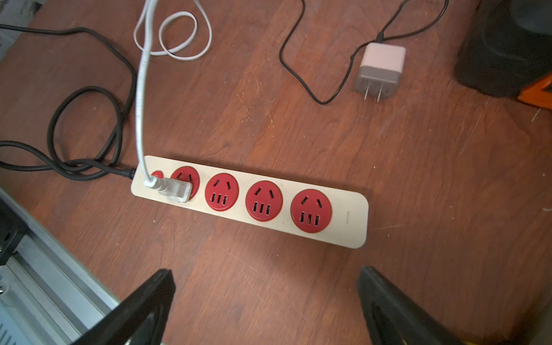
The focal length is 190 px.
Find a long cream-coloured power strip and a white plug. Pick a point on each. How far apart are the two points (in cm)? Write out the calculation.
Long cream-coloured power strip: pixel (352, 222), depth: about 16.6 cm
White plug: pixel (176, 189), depth: about 18.4 cm
Gap in the image plane: about 16.1 cm
Depth gap = 18.4 - 16.6 = 1.8 cm
Distance = sqrt(gap in the image plane^2 + depth gap^2) = sqrt(16.1^2 + 1.8^2) = 16.2 cm
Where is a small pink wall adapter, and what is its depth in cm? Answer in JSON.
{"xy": [381, 68], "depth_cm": 20.1}
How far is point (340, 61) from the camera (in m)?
0.24
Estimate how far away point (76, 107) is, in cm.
29.9
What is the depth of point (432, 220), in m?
0.18
